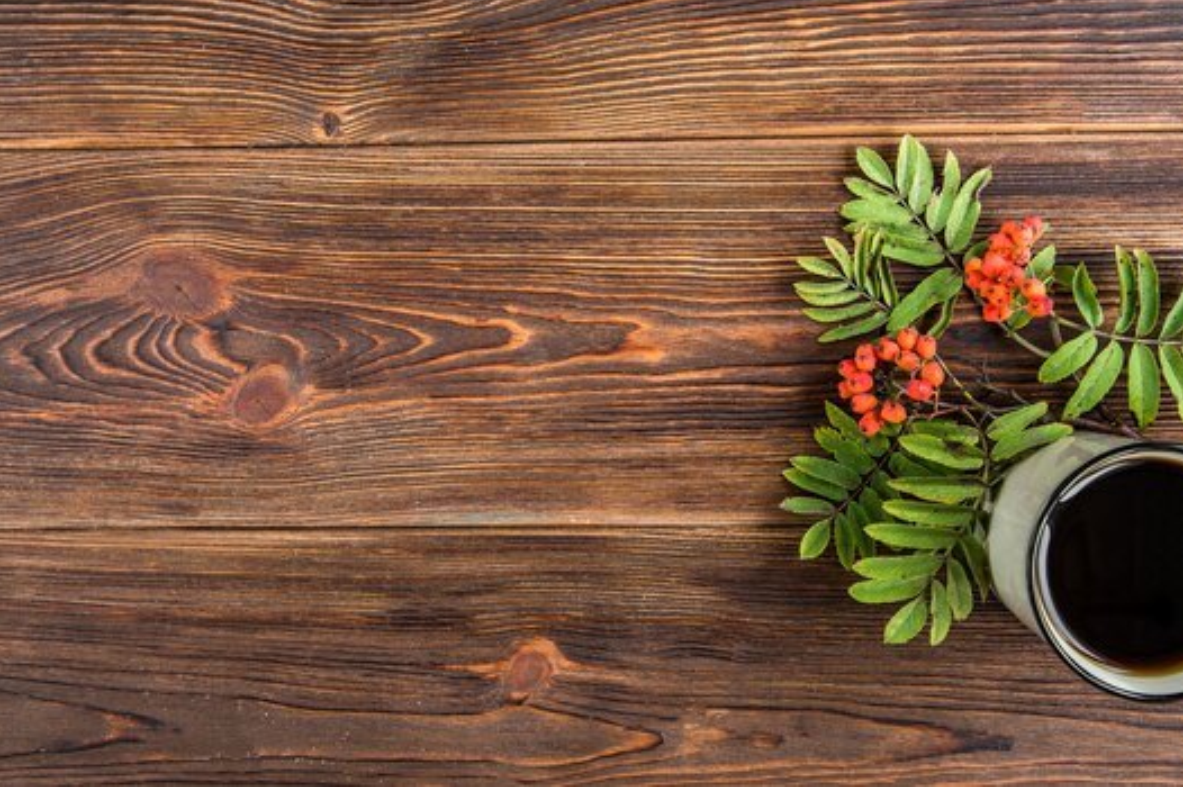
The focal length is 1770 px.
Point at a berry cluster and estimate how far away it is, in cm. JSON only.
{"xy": [889, 378], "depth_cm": 65.2}
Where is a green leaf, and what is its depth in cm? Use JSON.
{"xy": [911, 536], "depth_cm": 62.7}
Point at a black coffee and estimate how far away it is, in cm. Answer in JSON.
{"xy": [1148, 565], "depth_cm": 60.3}
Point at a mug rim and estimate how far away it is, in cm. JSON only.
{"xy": [1091, 473], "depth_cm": 57.7}
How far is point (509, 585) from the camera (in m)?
0.676
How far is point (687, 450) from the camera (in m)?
0.671
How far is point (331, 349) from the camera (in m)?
0.672
